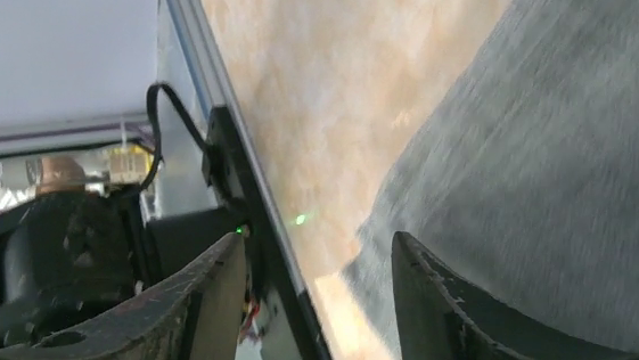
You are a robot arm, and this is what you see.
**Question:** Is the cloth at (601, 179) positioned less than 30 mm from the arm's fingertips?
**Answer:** No

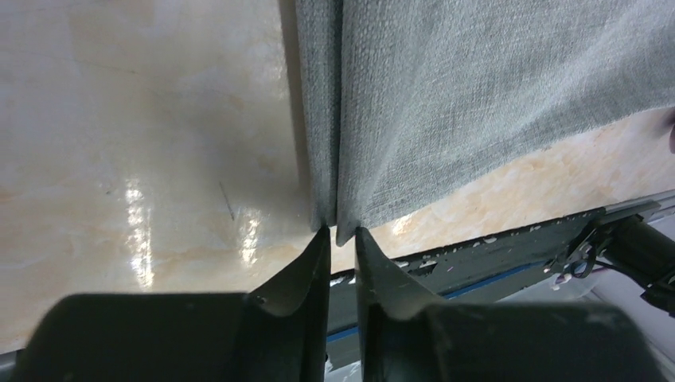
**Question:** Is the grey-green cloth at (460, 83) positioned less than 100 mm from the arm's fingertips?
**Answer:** Yes

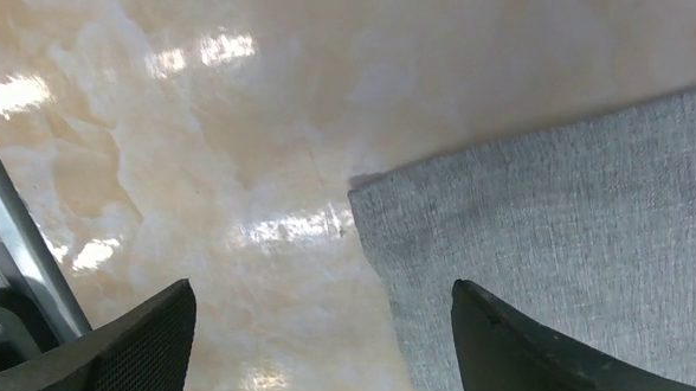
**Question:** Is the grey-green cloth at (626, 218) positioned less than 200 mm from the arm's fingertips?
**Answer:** Yes

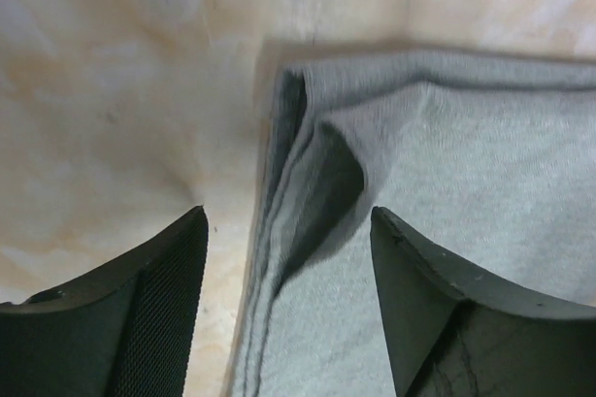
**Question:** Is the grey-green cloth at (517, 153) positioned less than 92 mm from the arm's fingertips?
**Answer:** No

